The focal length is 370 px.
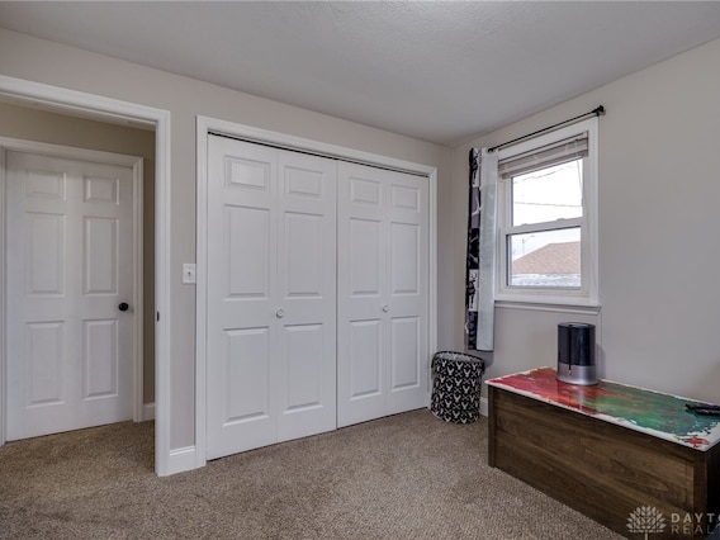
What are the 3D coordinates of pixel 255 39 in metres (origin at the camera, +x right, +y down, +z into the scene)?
(-0.52, -1.15, 1.84)

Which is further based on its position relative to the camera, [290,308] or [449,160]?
[449,160]

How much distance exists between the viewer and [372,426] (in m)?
2.79

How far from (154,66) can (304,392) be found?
222 cm

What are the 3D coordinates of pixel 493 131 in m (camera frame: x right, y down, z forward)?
(1.07, -1.11, 2.95)

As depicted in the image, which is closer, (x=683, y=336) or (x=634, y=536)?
(x=634, y=536)

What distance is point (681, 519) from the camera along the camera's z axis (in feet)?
4.70

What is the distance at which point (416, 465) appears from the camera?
2205 millimetres

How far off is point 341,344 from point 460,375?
0.94 m

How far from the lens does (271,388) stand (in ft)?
8.13

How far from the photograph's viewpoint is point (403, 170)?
10.1 feet

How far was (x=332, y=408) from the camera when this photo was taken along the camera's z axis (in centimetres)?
272

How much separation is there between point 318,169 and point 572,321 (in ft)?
6.62

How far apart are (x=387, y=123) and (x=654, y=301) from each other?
2089mm

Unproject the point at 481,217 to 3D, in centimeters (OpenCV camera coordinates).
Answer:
(96, -42, 292)

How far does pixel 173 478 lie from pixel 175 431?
24 cm

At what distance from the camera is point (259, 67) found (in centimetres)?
209

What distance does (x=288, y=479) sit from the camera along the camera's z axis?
205 centimetres

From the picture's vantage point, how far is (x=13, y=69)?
180 cm

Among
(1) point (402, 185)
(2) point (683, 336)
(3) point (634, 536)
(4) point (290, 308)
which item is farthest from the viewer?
(1) point (402, 185)

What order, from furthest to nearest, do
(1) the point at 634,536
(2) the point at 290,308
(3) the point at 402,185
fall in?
(3) the point at 402,185 > (2) the point at 290,308 > (1) the point at 634,536

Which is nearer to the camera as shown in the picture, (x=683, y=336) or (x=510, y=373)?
(x=683, y=336)

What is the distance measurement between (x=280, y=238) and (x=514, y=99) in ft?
5.94
